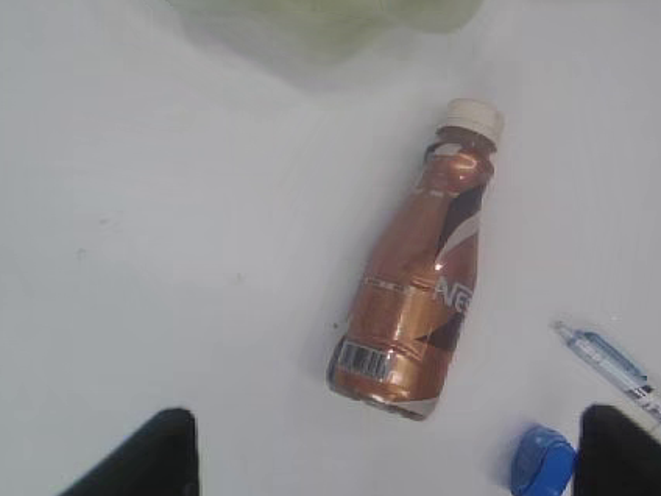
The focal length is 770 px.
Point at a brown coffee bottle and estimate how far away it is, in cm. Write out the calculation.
Location: (412, 309)
Opposite edges: (375, 406), (479, 102)
Apparent span = sqrt((479 - 375)^2 + (406 - 102)^2) = 321 px
Real span ≈ 16.2 cm
Depth = focal length * real span / apparent span = 770 * 16.2 / 321 = 38.9 cm
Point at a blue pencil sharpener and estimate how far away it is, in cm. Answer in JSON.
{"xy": [543, 467], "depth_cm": 38.8}
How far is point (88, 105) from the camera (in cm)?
40.6
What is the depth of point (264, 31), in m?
0.422
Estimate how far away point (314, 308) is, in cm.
41.3
